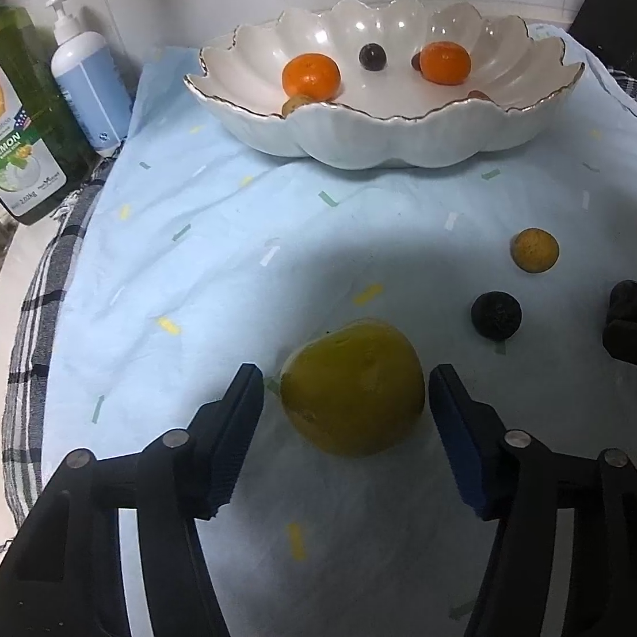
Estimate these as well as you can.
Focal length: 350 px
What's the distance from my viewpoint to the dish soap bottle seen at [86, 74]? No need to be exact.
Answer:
21 cm
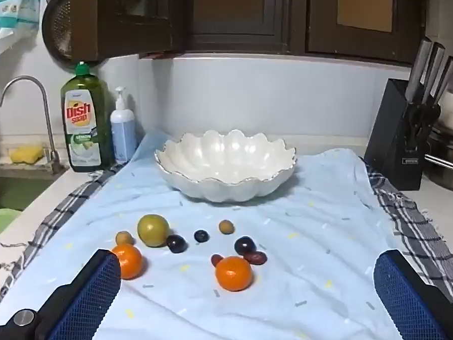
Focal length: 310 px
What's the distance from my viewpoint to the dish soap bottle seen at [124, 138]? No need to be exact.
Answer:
68 cm
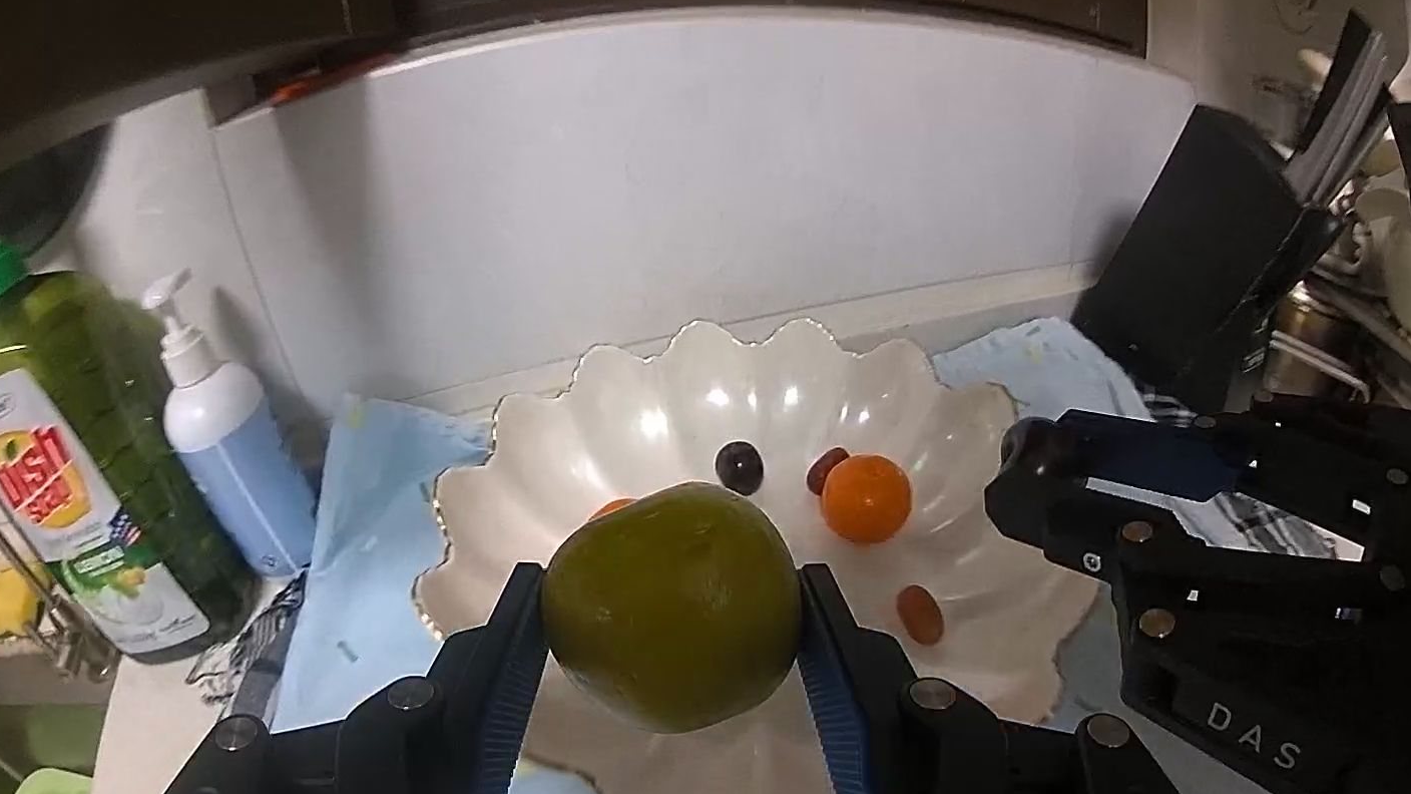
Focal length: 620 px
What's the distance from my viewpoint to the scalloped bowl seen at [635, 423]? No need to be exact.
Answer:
34 cm
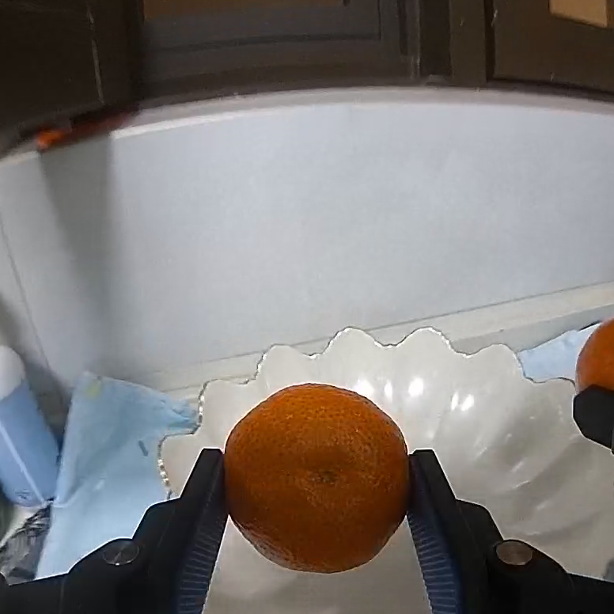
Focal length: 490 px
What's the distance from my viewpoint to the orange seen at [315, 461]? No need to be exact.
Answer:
10 cm
